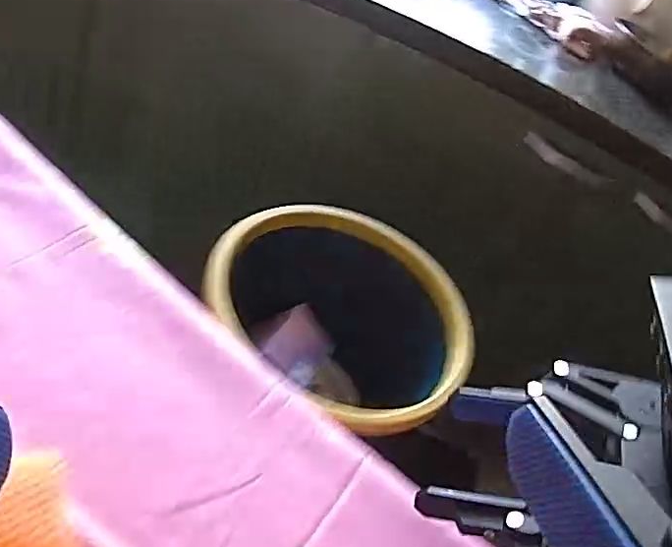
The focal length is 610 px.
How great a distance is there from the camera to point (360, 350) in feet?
2.038

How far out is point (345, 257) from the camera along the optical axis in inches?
23.07

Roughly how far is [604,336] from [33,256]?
84.8cm

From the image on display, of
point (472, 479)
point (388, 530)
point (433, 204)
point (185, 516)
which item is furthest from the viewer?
point (472, 479)

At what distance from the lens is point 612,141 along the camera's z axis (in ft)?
2.332

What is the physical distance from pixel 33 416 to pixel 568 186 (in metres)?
0.703

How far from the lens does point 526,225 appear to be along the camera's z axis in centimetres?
82.4

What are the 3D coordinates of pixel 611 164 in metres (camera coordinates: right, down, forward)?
(0.368, -0.136, 0.732)

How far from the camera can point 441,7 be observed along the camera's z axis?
0.759 metres

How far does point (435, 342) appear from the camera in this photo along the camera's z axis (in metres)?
0.537

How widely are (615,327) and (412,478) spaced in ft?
1.594

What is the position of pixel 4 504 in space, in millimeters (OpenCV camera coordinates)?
(-142, 104, 223)

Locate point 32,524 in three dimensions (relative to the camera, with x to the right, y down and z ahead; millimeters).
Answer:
(-129, 113, 225)

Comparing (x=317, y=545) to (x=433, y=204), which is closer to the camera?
(x=317, y=545)

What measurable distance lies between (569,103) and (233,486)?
61.6 centimetres

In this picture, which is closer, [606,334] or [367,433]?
[367,433]

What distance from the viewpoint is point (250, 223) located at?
516mm

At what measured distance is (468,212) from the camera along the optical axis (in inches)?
32.97

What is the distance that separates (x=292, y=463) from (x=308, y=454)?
0.013 m

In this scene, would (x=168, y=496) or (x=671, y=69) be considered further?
(x=671, y=69)

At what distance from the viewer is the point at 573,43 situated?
2.818 ft

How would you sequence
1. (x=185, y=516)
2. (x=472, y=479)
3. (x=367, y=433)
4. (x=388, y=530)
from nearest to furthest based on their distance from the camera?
(x=185, y=516) → (x=388, y=530) → (x=367, y=433) → (x=472, y=479)

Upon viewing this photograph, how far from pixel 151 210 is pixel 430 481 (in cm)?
73.7
